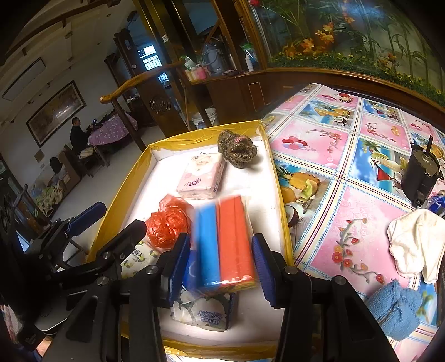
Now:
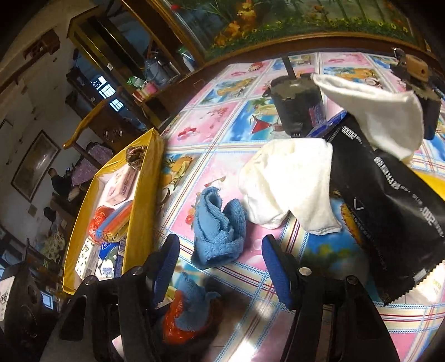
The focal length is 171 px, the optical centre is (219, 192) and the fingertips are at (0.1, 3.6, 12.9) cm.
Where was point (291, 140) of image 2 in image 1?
[435, 215]
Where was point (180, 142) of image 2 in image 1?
[290, 151]
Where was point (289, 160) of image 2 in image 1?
[432, 230]
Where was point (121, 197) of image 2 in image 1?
[208, 194]
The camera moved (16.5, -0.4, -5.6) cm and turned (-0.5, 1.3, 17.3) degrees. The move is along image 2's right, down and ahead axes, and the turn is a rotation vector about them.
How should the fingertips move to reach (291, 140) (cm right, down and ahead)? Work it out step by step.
Same point in image 1: (435, 215)
Lens distortion: too large to triangulate
Depth by eye ≈ 12.1 cm
Right of the camera ≈ 5.6 cm
Down from the camera ≈ -4.1 cm
Offset = (right, down, depth) − fingertips = (5.6, -4.1, 12.1) − (0.1, 3.6, 12.9) = (5.5, -7.7, -0.8) cm
Between the fingers? no
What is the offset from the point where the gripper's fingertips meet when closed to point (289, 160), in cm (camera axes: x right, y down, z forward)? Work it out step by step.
Same point in image 1: (432, 230)
Lens distortion: too large to triangulate
Depth by eye ≈ 11.8 cm
Right of the camera ≈ 5.1 cm
Down from the camera ≈ -2.4 cm
Offset = (right, down, depth) − fingertips = (5.1, -2.4, 11.8) − (0.1, 3.6, 12.9) = (5.0, -6.0, -1.1) cm
Between the fingers? no
